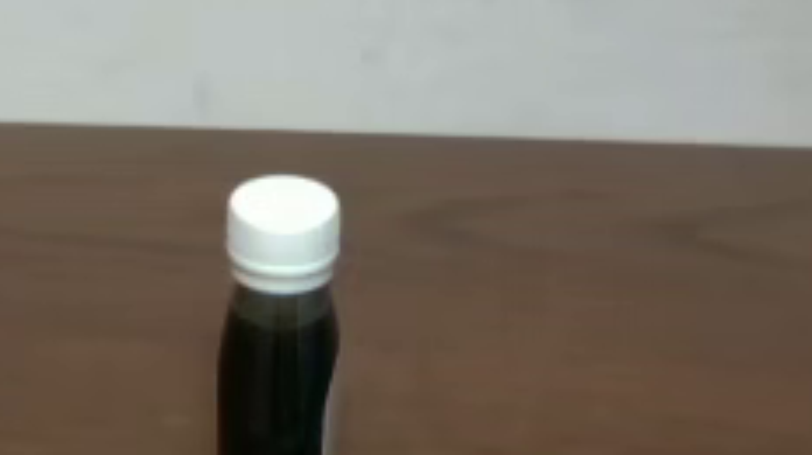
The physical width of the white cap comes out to 0.028 m.
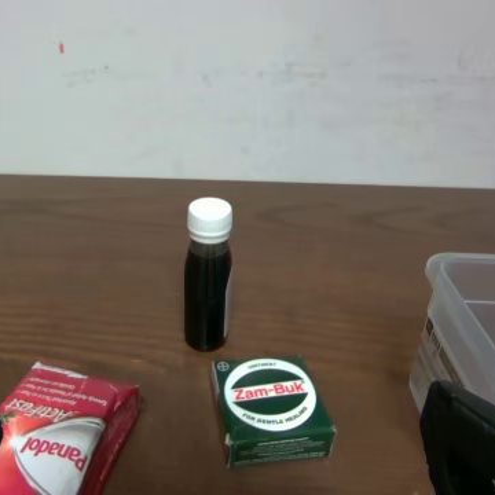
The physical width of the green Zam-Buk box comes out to 0.063 m.
